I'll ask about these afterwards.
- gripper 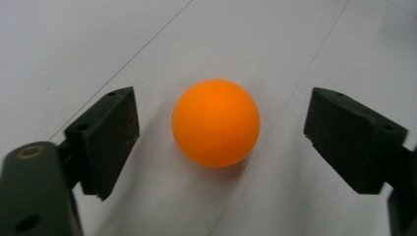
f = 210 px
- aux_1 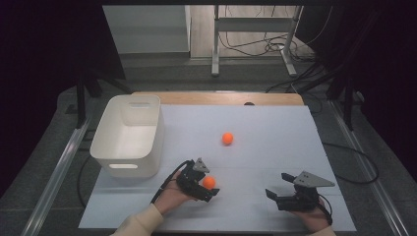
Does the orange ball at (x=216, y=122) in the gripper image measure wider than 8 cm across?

No

